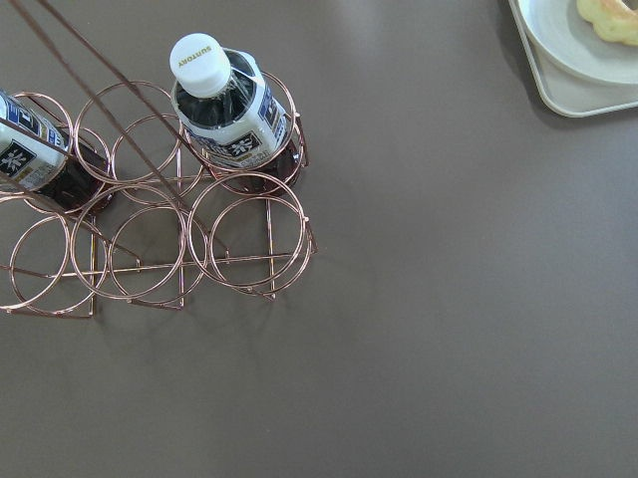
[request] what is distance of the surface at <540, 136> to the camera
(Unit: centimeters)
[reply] 46.1 cm
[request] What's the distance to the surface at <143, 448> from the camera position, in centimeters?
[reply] 41.9 cm
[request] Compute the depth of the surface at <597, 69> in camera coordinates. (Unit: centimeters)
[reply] 46.6 cm
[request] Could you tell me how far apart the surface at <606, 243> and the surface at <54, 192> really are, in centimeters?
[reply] 49.7 cm
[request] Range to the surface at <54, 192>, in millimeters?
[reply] 390 mm
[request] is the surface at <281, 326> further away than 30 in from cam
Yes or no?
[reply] no
